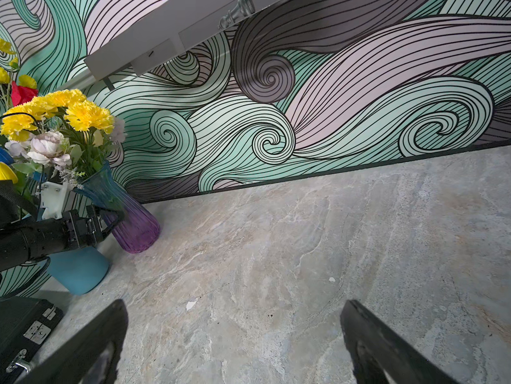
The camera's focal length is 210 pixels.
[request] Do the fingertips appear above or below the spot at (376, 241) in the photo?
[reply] Below
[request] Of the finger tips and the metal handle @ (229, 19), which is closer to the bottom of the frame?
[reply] The finger tips
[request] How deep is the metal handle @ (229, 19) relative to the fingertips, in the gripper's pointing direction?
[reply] 11.8 in
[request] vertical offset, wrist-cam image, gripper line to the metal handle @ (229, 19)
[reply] Up: 6.0 in
